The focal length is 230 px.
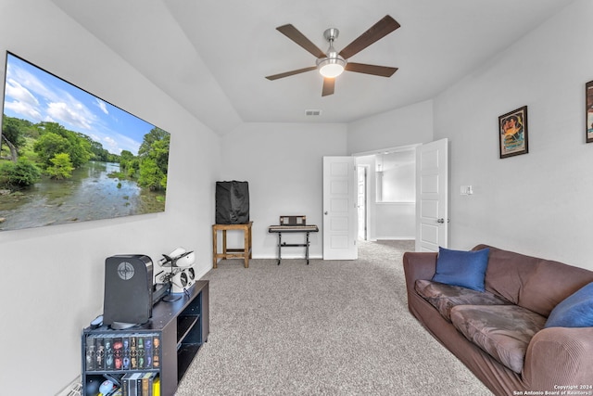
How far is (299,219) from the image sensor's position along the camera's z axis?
15.3 ft

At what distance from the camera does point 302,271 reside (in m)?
3.89

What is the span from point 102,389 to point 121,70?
2.27 meters

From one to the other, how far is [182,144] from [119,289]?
2157mm

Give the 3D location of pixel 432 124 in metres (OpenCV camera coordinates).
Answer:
(2.11, -1.14, 3.60)

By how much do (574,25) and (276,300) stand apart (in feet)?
12.0

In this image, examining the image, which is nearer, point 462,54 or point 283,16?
point 283,16

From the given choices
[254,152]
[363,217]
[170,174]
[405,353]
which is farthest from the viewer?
[363,217]

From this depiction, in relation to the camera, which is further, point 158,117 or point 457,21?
point 158,117

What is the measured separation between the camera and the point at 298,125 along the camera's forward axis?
4.74 m

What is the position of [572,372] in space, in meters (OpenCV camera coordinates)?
(1.27, 0.80, 1.07)

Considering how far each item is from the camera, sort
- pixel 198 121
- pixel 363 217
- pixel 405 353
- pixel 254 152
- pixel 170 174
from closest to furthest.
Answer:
1. pixel 405 353
2. pixel 170 174
3. pixel 198 121
4. pixel 254 152
5. pixel 363 217

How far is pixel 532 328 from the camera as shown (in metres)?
1.46

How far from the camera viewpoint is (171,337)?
1.45m

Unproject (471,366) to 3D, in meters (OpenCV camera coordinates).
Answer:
(1.24, 1.19, 1.64)

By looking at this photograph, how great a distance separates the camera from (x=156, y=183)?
7.54 feet

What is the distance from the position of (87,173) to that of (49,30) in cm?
84

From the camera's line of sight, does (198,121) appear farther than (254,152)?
No

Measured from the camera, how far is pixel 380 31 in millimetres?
1622

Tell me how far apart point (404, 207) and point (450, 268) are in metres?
4.76

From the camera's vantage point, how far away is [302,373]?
1663 millimetres

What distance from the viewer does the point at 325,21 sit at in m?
1.95

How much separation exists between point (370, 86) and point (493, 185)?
6.30 feet
